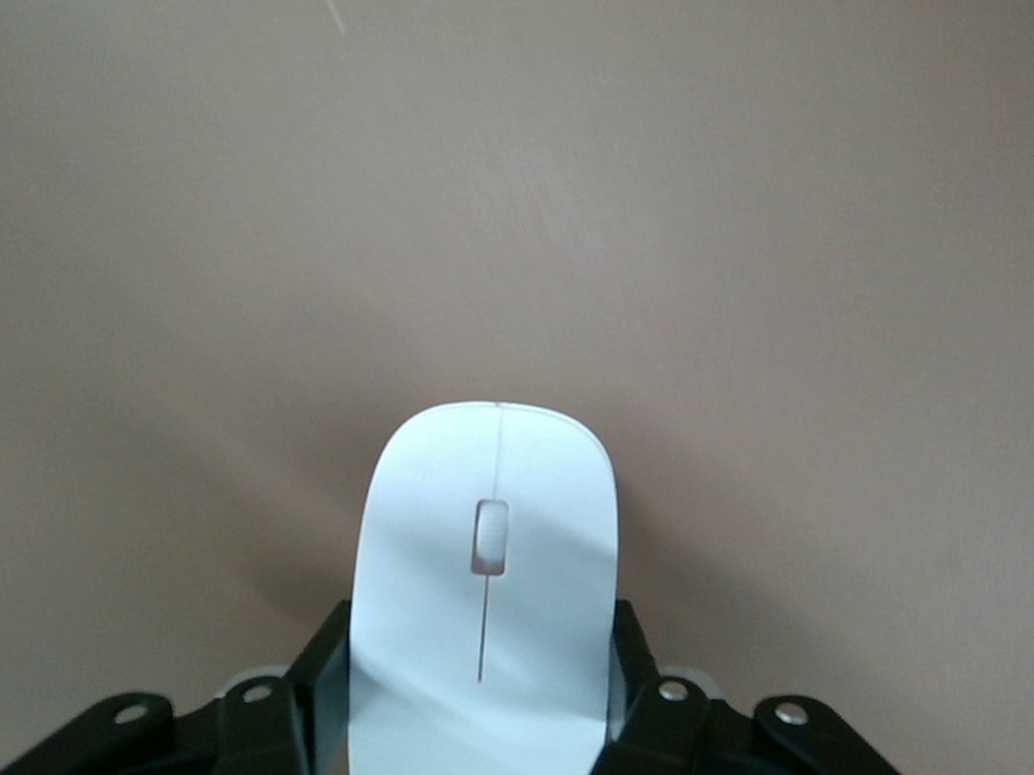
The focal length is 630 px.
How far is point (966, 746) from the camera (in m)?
0.222
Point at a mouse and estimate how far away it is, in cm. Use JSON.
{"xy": [487, 582], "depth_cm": 13.5}
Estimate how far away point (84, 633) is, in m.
0.238
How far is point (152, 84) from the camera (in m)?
0.219
